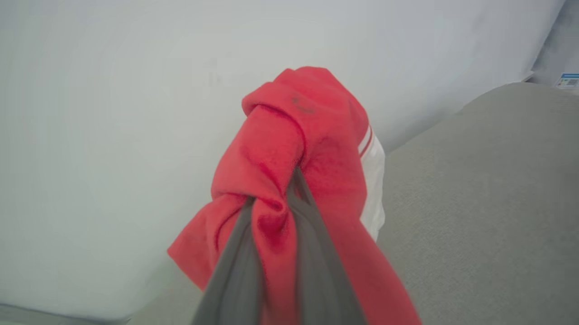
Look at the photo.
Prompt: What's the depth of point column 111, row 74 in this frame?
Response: It's 309mm away.

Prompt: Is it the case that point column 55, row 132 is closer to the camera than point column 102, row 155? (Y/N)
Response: Y

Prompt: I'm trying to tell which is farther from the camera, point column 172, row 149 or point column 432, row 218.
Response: My answer is point column 172, row 149.

